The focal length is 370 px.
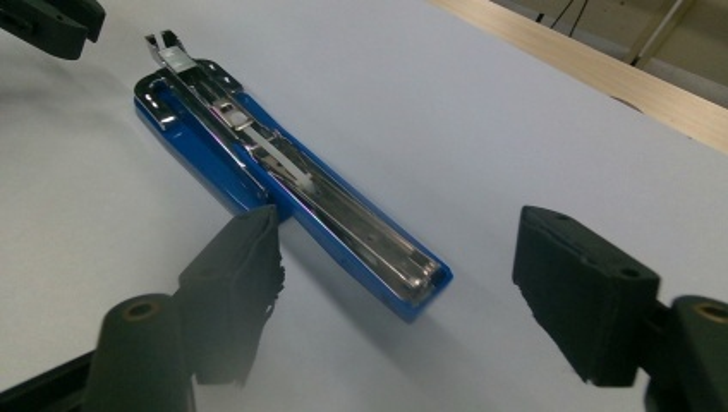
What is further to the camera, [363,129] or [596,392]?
[363,129]

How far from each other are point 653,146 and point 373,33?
0.709 feet

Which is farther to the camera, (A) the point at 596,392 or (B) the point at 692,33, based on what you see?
(B) the point at 692,33

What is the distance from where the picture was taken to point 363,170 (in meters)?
0.212

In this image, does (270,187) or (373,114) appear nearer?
(270,187)

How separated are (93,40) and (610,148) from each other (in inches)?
12.84

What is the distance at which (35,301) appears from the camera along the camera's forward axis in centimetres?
15.6

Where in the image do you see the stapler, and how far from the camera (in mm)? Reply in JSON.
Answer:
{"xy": [284, 187], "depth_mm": 162}

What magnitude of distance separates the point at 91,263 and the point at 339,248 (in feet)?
0.382

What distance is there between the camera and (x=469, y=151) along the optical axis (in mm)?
227

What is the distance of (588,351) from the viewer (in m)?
0.072

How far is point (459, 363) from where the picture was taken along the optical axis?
5.97 inches

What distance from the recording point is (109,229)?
0.179m

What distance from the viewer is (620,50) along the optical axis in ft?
3.926

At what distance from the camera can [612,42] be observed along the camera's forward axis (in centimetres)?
119.8

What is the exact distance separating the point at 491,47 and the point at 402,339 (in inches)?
9.85

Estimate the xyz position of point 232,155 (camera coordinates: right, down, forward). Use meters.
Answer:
(-0.065, -0.025, 0.185)

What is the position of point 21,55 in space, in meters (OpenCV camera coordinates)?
(-0.237, -0.104, 0.257)
